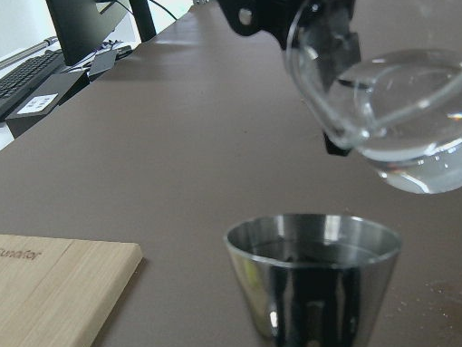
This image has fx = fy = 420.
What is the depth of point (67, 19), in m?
0.773
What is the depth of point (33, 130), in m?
0.635
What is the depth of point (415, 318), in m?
0.294
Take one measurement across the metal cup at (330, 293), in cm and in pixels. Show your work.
Actual size ≈ 3.5 cm
Edges: (243, 293), (383, 293)
Size in pixels = 383 - 243 = 140 px
